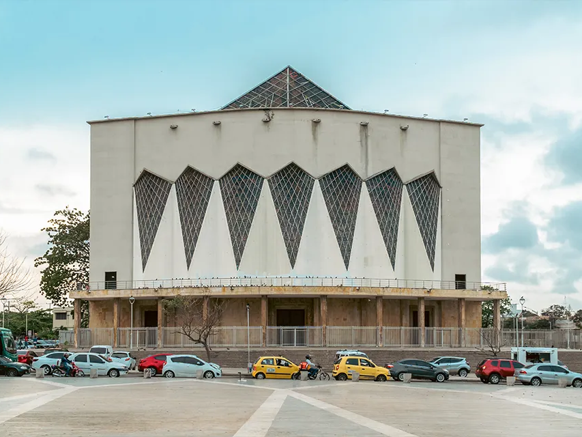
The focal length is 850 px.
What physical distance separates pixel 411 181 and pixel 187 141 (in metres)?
16.2

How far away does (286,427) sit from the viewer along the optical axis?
1900 cm

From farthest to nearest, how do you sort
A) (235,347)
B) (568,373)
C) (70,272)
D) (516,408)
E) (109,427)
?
(70,272), (235,347), (568,373), (516,408), (109,427)

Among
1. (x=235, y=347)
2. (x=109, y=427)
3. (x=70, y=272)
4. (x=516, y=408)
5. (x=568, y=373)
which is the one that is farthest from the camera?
(x=70, y=272)

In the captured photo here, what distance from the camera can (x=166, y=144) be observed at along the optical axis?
60390mm

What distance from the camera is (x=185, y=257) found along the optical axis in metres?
58.8

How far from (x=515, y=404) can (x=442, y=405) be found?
242cm

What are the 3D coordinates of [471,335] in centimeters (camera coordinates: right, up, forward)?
(1222, -791, 5702)

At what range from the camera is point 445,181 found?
61750 mm

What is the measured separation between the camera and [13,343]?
50987 millimetres

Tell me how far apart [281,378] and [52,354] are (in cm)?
1125

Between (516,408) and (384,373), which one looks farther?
(384,373)

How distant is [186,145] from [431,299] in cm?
2035

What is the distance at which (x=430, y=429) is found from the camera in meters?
18.9

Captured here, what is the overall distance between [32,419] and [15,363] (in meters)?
21.9

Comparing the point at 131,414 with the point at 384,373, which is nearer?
the point at 131,414

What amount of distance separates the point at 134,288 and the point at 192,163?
9569 mm

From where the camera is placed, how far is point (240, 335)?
179ft

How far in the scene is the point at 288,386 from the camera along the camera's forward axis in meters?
33.5

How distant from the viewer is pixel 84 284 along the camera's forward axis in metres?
64.9

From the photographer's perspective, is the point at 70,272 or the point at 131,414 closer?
the point at 131,414

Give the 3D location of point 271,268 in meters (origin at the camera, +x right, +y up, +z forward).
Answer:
(-1.34, -3.35, 57.29)

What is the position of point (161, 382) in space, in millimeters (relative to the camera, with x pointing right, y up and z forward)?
(-5491, -6922, 35860)
